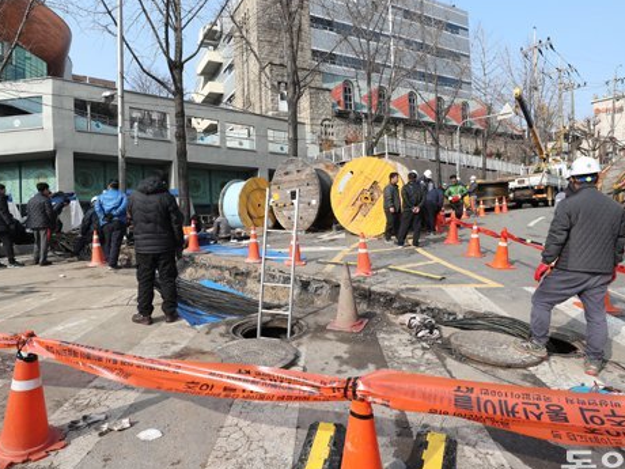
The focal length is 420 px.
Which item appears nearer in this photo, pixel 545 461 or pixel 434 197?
pixel 545 461

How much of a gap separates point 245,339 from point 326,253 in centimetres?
513

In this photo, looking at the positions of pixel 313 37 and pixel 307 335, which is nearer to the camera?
pixel 307 335

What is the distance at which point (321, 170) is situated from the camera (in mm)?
13980

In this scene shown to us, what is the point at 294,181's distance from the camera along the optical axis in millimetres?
13649

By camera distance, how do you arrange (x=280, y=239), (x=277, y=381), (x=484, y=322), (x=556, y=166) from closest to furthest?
(x=277, y=381), (x=484, y=322), (x=280, y=239), (x=556, y=166)

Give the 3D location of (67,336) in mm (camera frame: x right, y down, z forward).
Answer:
(-2818, 1166, 4783)

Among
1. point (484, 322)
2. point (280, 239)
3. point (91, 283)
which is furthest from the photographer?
point (280, 239)

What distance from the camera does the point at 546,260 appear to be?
3815 mm

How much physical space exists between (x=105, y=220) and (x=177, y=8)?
8609mm

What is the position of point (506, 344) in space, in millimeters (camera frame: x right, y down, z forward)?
(1903, 1079, 4142)

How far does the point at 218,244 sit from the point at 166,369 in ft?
31.5

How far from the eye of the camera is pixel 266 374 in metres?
2.28

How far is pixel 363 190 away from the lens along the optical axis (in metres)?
11.6

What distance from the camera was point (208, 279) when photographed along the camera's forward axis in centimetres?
837

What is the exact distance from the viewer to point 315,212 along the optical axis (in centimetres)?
1345

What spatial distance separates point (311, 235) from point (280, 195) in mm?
1784

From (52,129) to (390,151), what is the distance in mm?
22995

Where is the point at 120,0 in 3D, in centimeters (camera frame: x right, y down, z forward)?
(-756, -919, 1617)

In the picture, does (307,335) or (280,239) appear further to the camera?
(280,239)

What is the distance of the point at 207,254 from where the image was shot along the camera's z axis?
366 inches

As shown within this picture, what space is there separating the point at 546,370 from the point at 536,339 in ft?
1.14

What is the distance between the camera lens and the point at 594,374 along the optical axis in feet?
11.8
